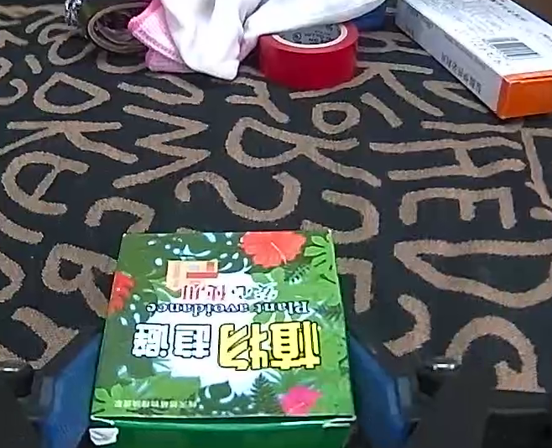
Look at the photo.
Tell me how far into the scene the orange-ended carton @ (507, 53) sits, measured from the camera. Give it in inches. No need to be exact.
11 in

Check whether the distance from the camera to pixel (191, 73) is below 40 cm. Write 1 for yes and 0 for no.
1

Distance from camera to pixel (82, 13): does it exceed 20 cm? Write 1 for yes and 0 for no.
1

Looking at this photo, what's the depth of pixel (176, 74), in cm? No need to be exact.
29 cm

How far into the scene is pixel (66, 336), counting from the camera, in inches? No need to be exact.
7 in

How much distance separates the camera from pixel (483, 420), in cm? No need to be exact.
8 cm

